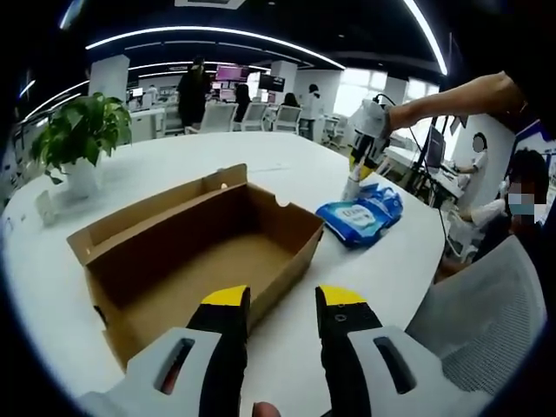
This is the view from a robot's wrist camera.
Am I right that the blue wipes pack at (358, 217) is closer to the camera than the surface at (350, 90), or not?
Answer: Yes
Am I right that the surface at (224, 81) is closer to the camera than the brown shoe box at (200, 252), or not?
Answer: No
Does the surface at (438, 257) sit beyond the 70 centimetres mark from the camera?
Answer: No
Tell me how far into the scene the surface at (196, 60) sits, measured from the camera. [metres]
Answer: 1.806 metres
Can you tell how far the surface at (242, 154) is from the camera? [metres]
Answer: 0.702 metres
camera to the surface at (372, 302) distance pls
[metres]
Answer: 0.240 metres
